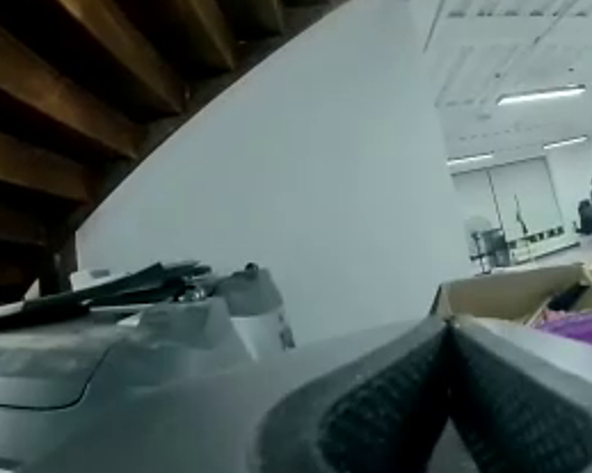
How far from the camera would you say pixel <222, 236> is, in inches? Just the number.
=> 61.4
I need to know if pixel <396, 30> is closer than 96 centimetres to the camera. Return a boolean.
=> False
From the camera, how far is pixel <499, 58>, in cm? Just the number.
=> 243.7
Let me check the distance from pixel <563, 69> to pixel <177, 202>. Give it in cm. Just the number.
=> 369.2
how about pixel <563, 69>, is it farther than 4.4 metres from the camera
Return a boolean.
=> False
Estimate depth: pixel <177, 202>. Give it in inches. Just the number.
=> 61.3
